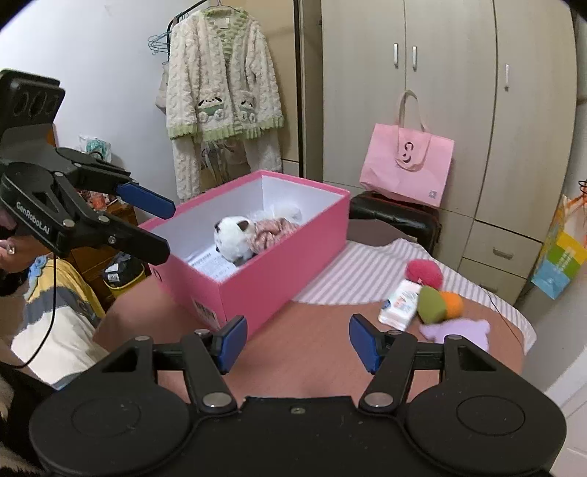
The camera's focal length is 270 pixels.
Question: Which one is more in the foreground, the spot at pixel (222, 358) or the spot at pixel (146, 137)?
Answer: the spot at pixel (222, 358)

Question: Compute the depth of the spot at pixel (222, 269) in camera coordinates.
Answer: 0.444 m

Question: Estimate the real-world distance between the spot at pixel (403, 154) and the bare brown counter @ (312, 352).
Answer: 0.825 m

